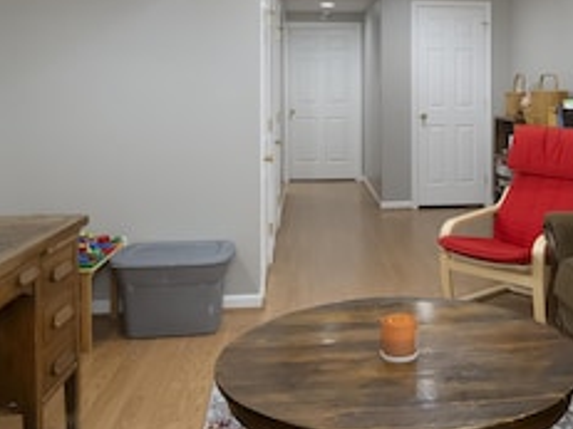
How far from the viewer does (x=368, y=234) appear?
5866mm

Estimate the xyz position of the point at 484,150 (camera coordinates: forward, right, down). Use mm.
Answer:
(6806, 2108, -677)

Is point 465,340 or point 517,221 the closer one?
point 465,340

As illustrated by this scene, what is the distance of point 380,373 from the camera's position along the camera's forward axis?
75.6 inches

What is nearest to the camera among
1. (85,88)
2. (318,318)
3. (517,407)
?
(517,407)

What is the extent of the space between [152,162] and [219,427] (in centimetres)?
167

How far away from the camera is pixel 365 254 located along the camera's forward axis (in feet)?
17.1

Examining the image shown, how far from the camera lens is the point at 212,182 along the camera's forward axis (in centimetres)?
391

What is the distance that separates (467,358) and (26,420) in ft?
4.50

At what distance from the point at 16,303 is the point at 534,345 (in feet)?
5.18

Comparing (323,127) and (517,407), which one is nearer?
(517,407)

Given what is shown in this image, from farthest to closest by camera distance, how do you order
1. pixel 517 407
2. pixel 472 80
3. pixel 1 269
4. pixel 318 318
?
pixel 472 80, pixel 318 318, pixel 1 269, pixel 517 407

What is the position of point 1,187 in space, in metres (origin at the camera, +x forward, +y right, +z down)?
(3.97, -1.51, -0.19)

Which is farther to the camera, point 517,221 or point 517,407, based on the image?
point 517,221

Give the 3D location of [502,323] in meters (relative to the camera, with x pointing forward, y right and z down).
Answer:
(2.20, 0.72, 0.35)

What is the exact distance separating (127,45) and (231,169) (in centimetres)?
89

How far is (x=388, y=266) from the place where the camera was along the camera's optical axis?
4826 mm

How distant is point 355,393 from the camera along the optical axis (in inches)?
71.4

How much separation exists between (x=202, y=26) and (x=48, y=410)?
199 cm

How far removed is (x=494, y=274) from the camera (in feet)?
11.4

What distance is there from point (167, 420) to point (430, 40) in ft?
15.7

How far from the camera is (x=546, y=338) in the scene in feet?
6.78

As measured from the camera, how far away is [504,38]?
6.42m
